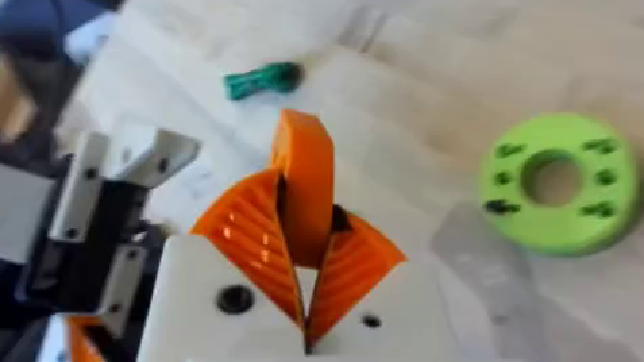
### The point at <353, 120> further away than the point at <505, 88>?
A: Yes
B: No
A

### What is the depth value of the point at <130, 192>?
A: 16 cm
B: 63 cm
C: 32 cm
C

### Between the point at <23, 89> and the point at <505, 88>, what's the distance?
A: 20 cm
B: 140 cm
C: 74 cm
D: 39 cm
B

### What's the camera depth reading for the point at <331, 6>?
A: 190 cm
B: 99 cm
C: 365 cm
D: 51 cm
D

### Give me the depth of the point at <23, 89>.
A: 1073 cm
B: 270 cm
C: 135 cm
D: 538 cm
C

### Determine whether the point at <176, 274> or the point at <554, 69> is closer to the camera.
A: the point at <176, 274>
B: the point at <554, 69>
A

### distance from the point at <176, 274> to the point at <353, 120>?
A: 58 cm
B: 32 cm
B

